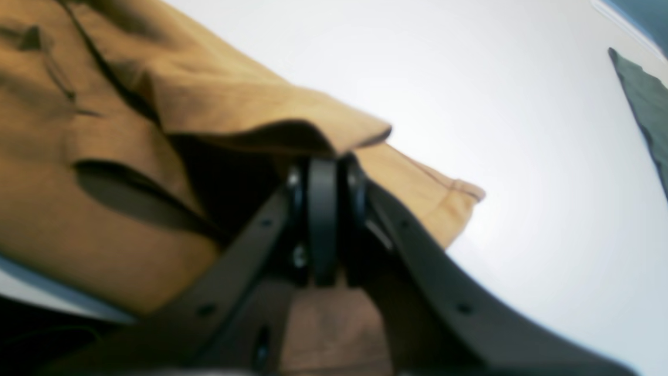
Under 20 inches from the camera, the surface at (x=645, y=347)?
yes
Length of the straight line joining the surface at (x=586, y=258) and the surface at (x=645, y=347)? Round it. Spell it out.
four inches
Find the distance between the surface at (x=293, y=33) and the camera. Round it. Spell it out.
eleven inches
